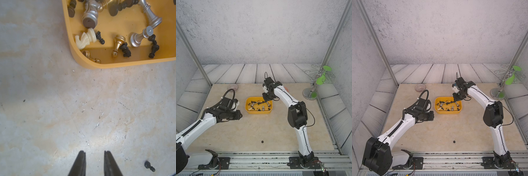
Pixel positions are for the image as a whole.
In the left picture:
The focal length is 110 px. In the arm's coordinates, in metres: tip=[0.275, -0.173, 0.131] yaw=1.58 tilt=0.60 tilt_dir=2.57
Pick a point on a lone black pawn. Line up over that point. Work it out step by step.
Lone black pawn: pixel (149, 166)
Where the gripper would land: (69, 121)
Offset right in the image ≈ 0.193 m
Offset up in the image ≈ -0.117 m
Image right, in the arm's axes = (cos(yaw), sin(yaw)) = (cos(1.58), sin(1.58)) = (-0.009, 1.000)
Image up, in the arm's axes = (-sin(yaw), cos(yaw)) = (-1.000, -0.009)
Move = offset right × image right + offset up × image up = 0.193 × (-0.009, 1.000) + (-0.117) × (-1.000, -0.009) = (0.115, 0.194) m
Target = tip + move = (0.275, -0.173) + (0.115, 0.194) = (0.390, 0.021) m
Length of the move = √(0.115² + 0.194²) = 0.226 m
Lined up to begin with (within 0.02 m)? 0.226 ≥ 0.02, so no
